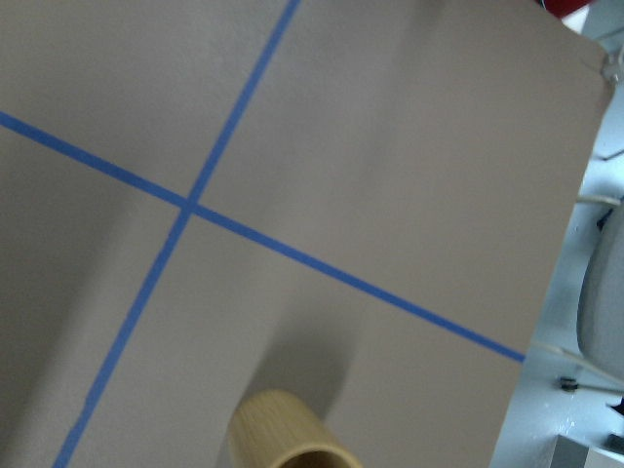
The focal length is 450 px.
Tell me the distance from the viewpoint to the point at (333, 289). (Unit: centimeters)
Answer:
About 44.0 centimeters
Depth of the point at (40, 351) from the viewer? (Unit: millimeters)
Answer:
About 359 millimeters
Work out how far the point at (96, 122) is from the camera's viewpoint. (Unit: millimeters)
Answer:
About 380 millimeters
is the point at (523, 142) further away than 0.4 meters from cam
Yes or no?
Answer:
Yes
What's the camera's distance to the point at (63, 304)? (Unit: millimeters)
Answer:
About 366 millimeters
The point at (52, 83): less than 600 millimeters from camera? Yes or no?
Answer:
Yes
